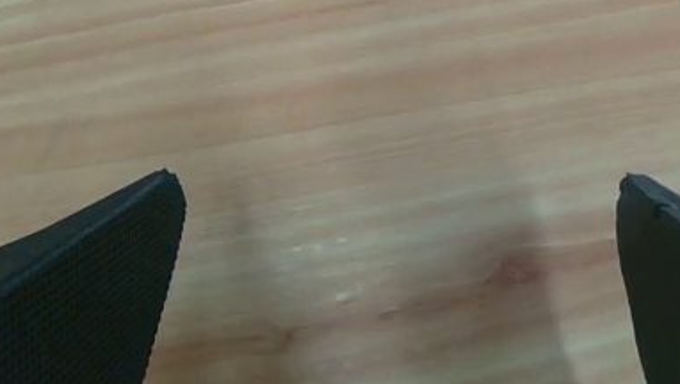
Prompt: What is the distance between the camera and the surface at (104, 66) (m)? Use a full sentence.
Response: Looking through the camera, the surface at (104, 66) is about 0.186 m away.

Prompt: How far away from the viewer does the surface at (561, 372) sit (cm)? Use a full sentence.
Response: Along the camera's viewing axis, the surface at (561, 372) is 17.8 cm out.

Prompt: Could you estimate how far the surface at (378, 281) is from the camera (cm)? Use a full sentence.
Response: The range from the camera to the surface at (378, 281) is 17.9 cm.

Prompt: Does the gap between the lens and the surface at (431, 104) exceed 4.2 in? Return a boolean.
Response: True

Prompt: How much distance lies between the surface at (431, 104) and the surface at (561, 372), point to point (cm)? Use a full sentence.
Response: The surface at (431, 104) and the surface at (561, 372) are 7.1 cm apart.

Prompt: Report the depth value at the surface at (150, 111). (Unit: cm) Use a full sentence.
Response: The depth of the surface at (150, 111) is 18.4 cm.

